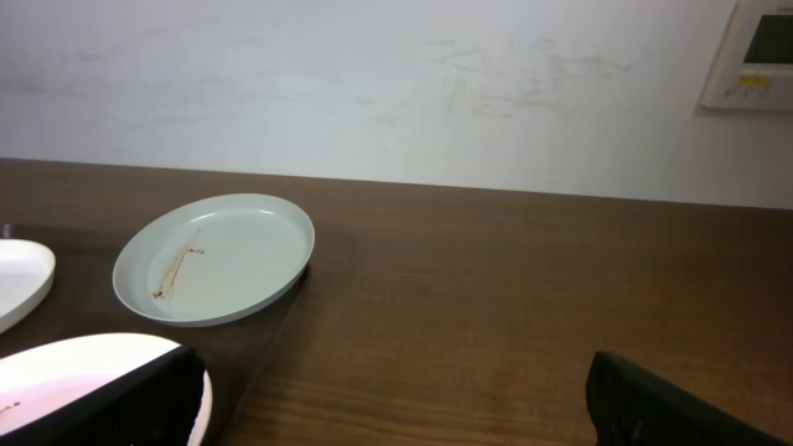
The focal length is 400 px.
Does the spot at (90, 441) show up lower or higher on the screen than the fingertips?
The spot at (90, 441) is lower in the photo.
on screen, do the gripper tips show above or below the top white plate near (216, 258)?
The gripper tips appear below the top white plate near (216, 258) in the photo.
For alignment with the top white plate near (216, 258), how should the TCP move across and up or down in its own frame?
It's 0.187 meters to the left and 0.138 meters down in the gripper's frame.
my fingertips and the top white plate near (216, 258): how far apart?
Around 0.375 meters, I'd say.
